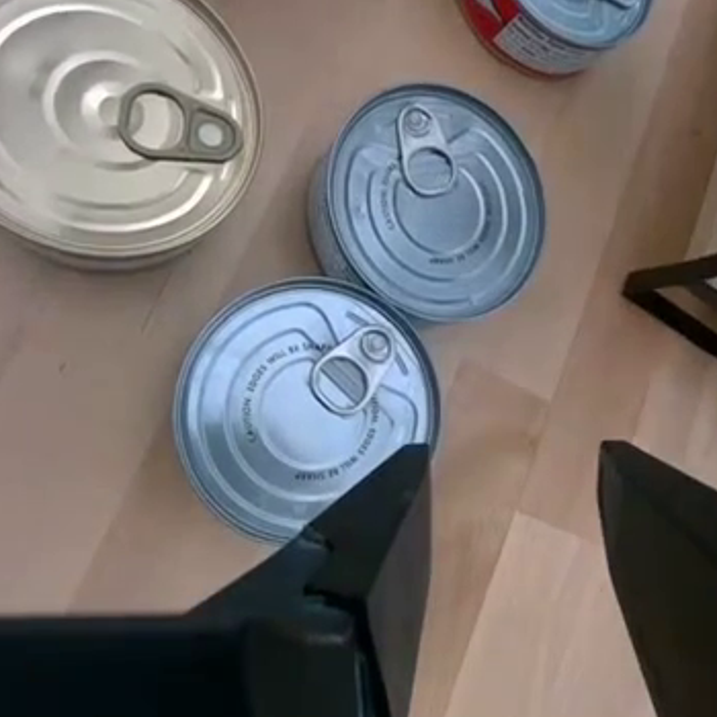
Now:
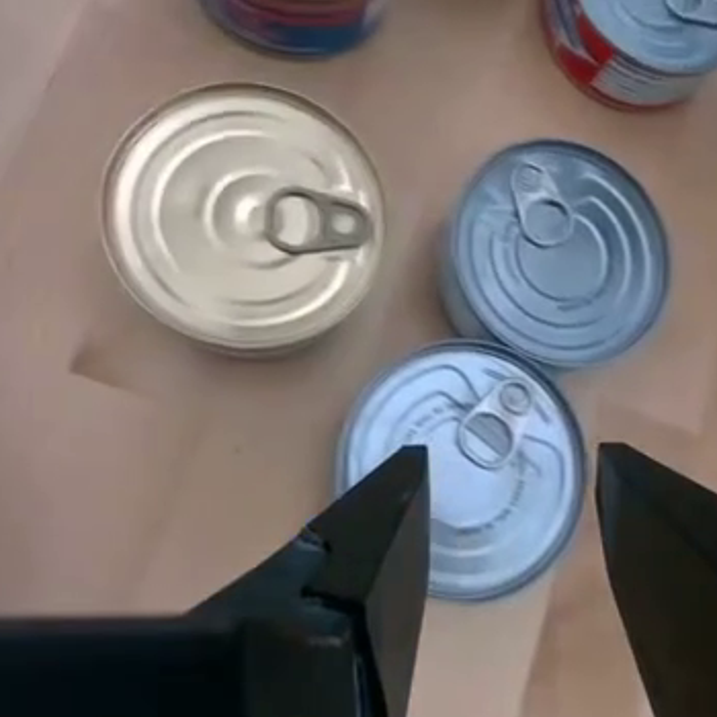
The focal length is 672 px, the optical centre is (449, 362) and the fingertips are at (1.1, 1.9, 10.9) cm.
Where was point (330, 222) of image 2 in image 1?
[195, 130]
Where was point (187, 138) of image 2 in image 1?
[30, 1]
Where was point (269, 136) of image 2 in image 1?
[133, 19]
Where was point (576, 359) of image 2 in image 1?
[442, 314]
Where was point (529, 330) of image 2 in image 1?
[398, 279]
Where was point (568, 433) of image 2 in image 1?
[425, 386]
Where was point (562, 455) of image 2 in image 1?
[416, 408]
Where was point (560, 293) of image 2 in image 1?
[433, 246]
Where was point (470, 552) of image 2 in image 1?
[307, 496]
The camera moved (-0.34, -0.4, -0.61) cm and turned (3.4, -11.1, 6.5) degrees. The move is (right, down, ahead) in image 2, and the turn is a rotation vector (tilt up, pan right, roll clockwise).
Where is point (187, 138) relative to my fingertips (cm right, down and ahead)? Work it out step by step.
In image 1: (30, 1)
Lens distortion: small
With the camera's turn undone = (30, 1) rotated by (-3.4, 11.1, -6.5) degrees = (171, 118)
Shift in y = 118 - 138 = -20 px
Pixels from centre = 118 - 362 = -244 px
Depth = (focal length * move down - pixels from centre * move ahead) / shift = (672 * (-0.4) - (-244) * (-0.61)) / (-20) = (-268.8 - 148.84) / (-20) = -417.64 / (-20) = 20.9 cm
Right of the camera = (x - centre x) * depth / focal length = (187 - 449) * 20.9 / 672 = -8.1 cm
Down from the camera = (y - centre y) * depth / focal length = (138 - 362) * 20.9 / 672 = -7.0 cm
From the fingertips = (right, down, depth) - fingertips = (-8.1, -7.0, 20.9) - (1.1, 1.9, 10.9) = (-9.2, -8.9, 10.0) cm
Would the fingertips close on that exact spot? no
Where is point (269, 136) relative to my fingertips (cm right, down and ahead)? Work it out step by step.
In image 1: (133, 19)
Lens distortion: small
With the camera's turn undone = (133, 19) rotated by (-3.4, 11.1, -6.5) degrees = (256, 117)
Shift in y = 117 - 136 = -19 px
Pixels from centre = 117 - 362 = -245 px
Depth = (focal length * move down - pixels from centre * move ahead) / shift = (672 * (-0.4) - (-245) * (-0.61)) / (-19) = (-268.8 - 149.45) / (-19) = -418.25 / (-19) = 22.0 cm
Right of the camera = (x - centre x) * depth / focal length = (269 - 449) * 22.0 / 672 = -5.9 cm
Down from the camera = (y - centre y) * depth / focal length = (136 - 362) * 22.0 / 672 = -7.4 cm
From the fingertips = (right, down, depth) - fingertips = (-5.9, -7.4, 22.0) - (1.1, 1.9, 10.9) = (-7.0, -9.3, 11.1) cm
Would the fingertips close on that exact spot? no
